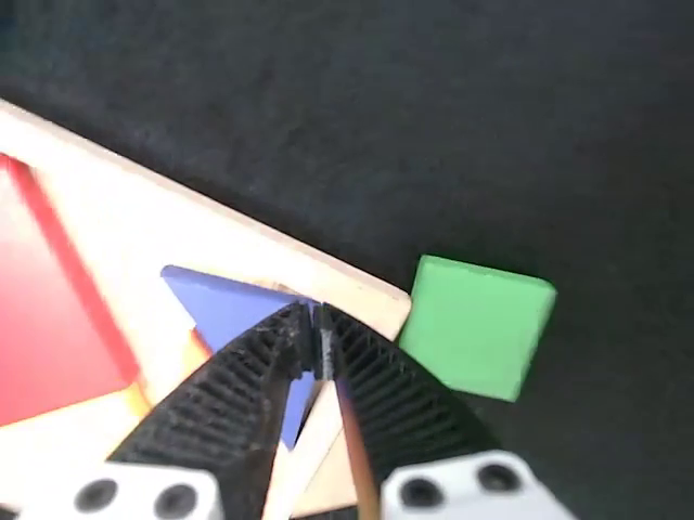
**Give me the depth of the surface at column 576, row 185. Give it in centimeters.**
13.9 cm

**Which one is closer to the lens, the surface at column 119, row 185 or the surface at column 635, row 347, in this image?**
The surface at column 119, row 185

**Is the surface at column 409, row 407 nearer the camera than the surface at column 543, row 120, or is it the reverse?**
The surface at column 409, row 407

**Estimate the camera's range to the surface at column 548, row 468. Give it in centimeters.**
16.5 cm

